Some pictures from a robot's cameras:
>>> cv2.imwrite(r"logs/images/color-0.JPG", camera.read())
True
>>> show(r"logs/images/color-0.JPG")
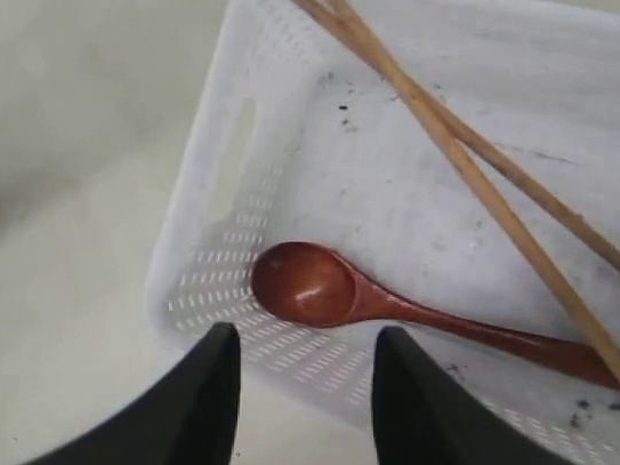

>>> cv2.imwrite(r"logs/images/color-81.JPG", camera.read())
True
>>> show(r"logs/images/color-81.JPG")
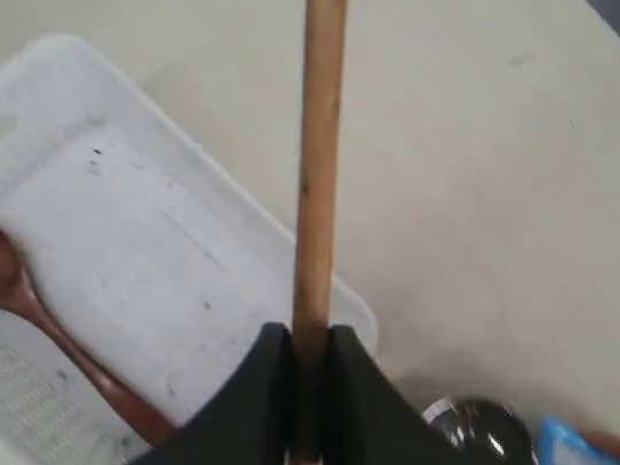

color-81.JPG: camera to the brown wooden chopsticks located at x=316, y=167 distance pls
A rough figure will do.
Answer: 98mm
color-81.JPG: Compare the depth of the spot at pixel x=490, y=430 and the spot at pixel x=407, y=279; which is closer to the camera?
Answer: the spot at pixel x=490, y=430
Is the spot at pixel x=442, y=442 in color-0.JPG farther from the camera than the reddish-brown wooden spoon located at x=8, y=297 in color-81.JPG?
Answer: nope
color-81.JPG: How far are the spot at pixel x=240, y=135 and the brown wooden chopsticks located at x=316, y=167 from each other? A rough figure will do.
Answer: 267mm
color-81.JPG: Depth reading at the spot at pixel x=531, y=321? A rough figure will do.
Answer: 380mm
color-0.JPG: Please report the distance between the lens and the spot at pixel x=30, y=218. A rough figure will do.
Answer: 324mm
